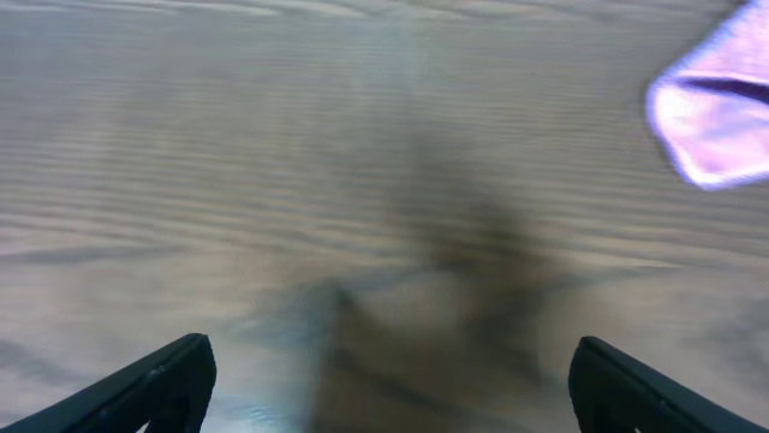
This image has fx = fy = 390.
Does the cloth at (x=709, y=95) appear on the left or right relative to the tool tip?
right
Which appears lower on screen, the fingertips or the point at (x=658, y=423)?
the point at (x=658, y=423)
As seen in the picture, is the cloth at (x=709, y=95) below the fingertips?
no
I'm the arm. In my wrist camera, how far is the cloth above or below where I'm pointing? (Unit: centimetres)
3.6 up
